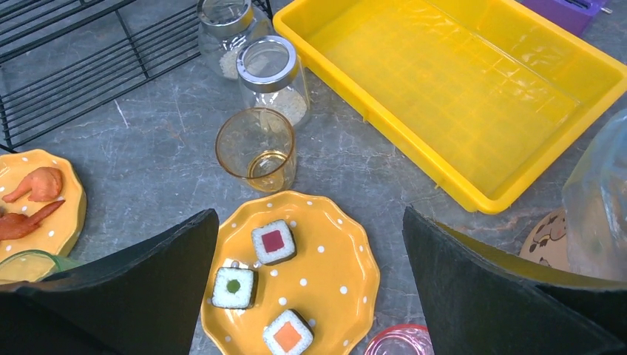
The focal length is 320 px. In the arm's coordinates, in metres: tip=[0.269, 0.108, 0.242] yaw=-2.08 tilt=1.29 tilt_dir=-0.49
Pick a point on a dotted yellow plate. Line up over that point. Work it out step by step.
Dotted yellow plate: at (323, 284)
Going straight down, the gripper lands at: (328, 273)
Offset right in the picture ≈ -0.007 m
Offset up in the picture ≈ -0.012 m
Picture right, in the arm's axes = (cos(yaw), sin(yaw)) = (cos(-2.08), sin(-2.08)) = (-0.487, -0.873)
Picture up, in the arm's axes = (-sin(yaw), cos(yaw)) = (0.873, -0.487)
Move = offset right * picture right + offset up * picture up = -0.007 * (-0.487, -0.873) + (-0.012) * (0.873, -0.487) = (-0.007, 0.012) m
Goal = tip + move = (0.269, 0.108) + (-0.007, 0.012) = (0.262, 0.120) m
Length of the move = sqrt((-0.007)^2 + 0.012^2) = 0.014 m
Lined up already (within 0.02 m)? 0.014 < 0.02, so yes
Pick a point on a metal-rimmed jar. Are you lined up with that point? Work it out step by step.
Metal-rimmed jar: at (273, 83)
Going straight down, the gripper lands at: (328, 273)
Offset right in the picture ≈ -0.051 m
Offset up in the picture ≈ 0.186 m
Picture right, in the arm's axes = (cos(yaw), sin(yaw)) = (cos(-2.08), sin(-2.08)) = (-0.487, -0.873)
Picture up, in the arm's axes = (-sin(yaw), cos(yaw)) = (0.873, -0.487)
Move = offset right * picture right + offset up * picture up = -0.051 * (-0.487, -0.873) + 0.186 * (0.873, -0.487) = (0.187, -0.046) m
Goal = tip + move = (0.269, 0.108) + (0.187, -0.046) = (0.456, 0.062) m
Length of the move = sqrt(0.187^2 + (-0.046)^2) = 0.193 m
Lined up (within 0.02 m)? 0.193 >= 0.02, so no
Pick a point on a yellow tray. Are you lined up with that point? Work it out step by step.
Yellow tray: at (482, 88)
Going straight down, the gripper lands at: (328, 273)
Offset right in the picture ≈ 0.215 m
Offset up in the picture ≈ 0.238 m
Picture right, in the arm's axes = (cos(yaw), sin(yaw)) = (cos(-2.08), sin(-2.08)) = (-0.487, -0.873)
Picture up, in the arm's axes = (-sin(yaw), cos(yaw)) = (0.873, -0.487)
Move = offset right * picture right + offset up * picture up = 0.215 * (-0.487, -0.873) + 0.238 * (0.873, -0.487) = (0.103, -0.304) m
Goal = tip + move = (0.269, 0.108) + (0.103, -0.304) = (0.372, -0.196) m
Length of the move = sqrt(0.103^2 + (-0.304)^2) = 0.321 m
Lined up (within 0.02 m)? 0.321 >= 0.02, so no
